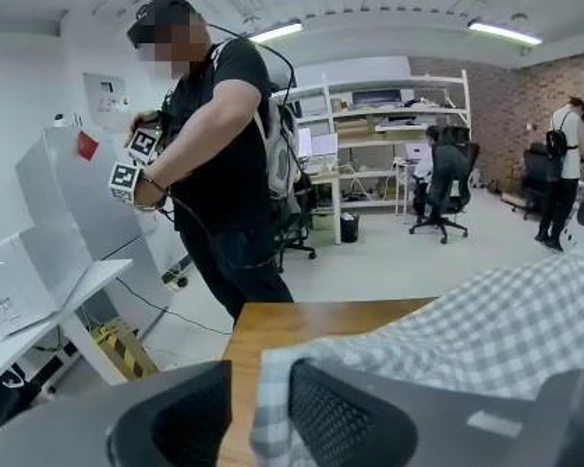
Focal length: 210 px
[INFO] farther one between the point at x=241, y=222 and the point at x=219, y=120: the point at x=241, y=222
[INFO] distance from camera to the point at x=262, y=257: 76 cm
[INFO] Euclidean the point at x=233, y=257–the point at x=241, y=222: 13 cm
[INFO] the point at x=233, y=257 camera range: 73 cm
